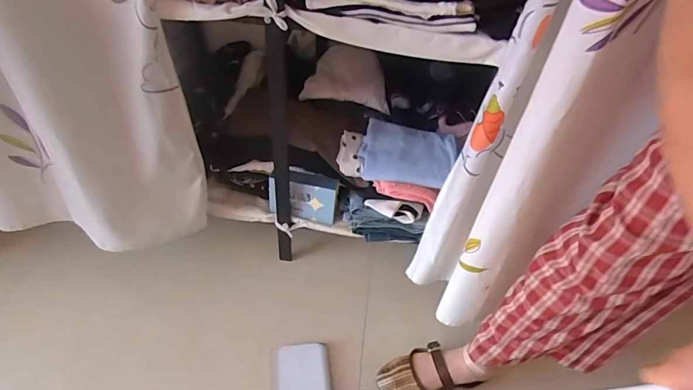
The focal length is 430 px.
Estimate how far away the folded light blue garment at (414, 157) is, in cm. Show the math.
Edges: (360, 147), (452, 166)
Actual size: about 19.8 cm
Apparent size = sqrt((452 - 360)^2 + (166 - 147)^2) = 94 px
Depth = focal length * actual size / apparent size = 430 * 19.8 / 94 = 90.6 cm
